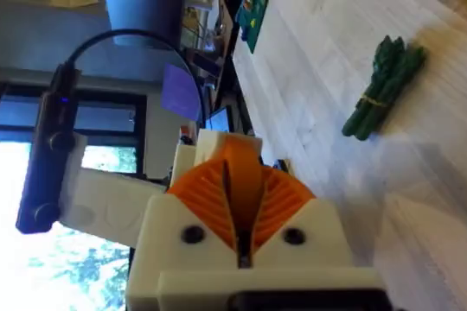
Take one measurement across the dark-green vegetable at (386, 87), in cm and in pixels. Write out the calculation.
Actual span ≈ 9.0 cm
Endpoints: (363, 140), (405, 45)
Span in pixels = √((405 - 363)² + (140 - 45)²) = 104 px
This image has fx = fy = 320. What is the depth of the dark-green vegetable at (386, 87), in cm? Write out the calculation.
Depth = focal length · actual span / span in pixels = 320 · 9.0 / 104 = 27.7 cm
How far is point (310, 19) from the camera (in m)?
0.441
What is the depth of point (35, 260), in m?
2.244
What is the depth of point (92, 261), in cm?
237.8
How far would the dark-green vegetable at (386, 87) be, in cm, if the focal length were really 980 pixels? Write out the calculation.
Depth = focal length · actual span / span in pixels = 980 · 9.0 / 104 = 84.8 cm
